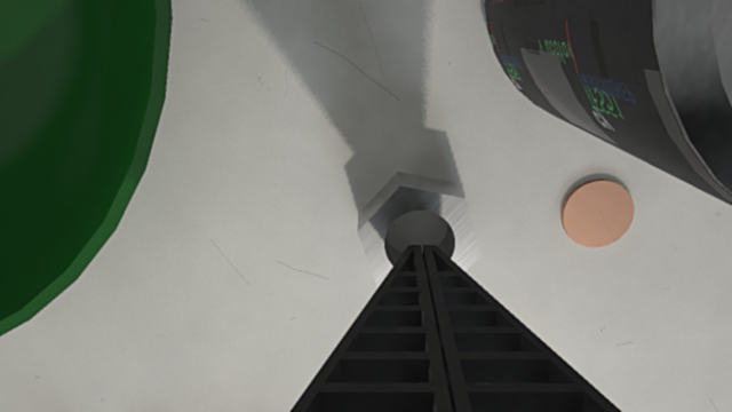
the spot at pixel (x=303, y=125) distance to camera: 177 millimeters
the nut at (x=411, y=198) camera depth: 166 millimeters
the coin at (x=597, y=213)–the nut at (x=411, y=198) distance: 62 millimeters
